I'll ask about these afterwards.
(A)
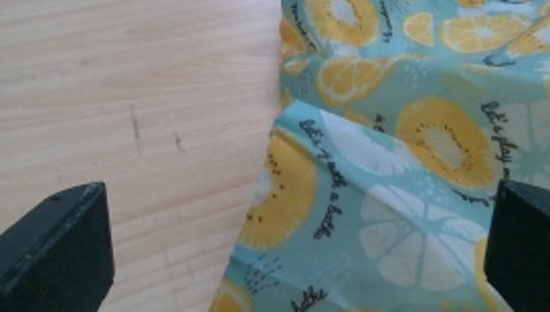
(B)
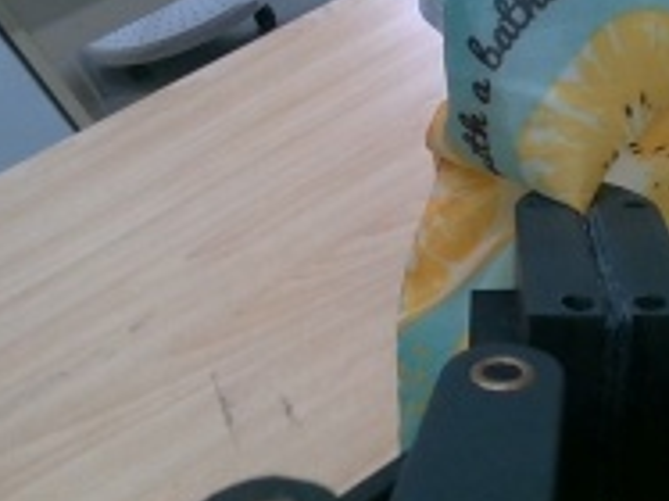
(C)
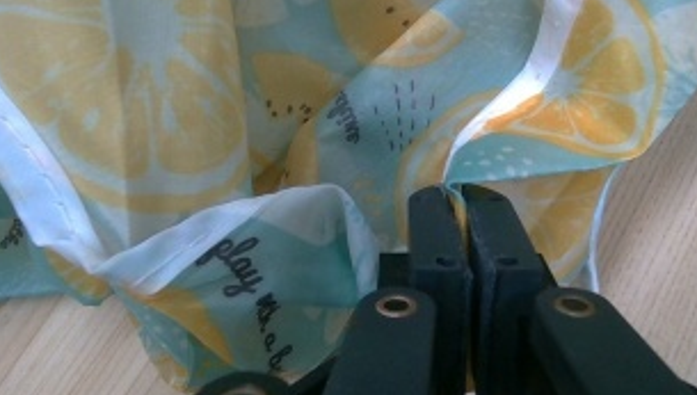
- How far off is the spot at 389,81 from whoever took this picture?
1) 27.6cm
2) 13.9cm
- 2)
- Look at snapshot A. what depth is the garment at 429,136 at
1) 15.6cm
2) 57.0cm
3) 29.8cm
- 1)
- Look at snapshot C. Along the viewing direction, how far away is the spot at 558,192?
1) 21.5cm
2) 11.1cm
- 2)
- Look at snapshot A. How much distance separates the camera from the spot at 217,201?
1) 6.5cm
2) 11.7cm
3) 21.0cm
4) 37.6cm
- 3)
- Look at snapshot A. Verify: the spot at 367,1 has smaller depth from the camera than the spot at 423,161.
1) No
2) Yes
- 1)
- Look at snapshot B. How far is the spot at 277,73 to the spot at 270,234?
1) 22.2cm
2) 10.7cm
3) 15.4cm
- 3)
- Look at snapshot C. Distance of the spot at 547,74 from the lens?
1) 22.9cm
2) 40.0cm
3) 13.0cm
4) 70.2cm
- 3)
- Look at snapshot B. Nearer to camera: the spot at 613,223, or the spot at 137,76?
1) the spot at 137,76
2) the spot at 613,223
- 2)
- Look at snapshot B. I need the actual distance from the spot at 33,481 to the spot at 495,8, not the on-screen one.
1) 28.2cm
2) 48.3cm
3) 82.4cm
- 1)
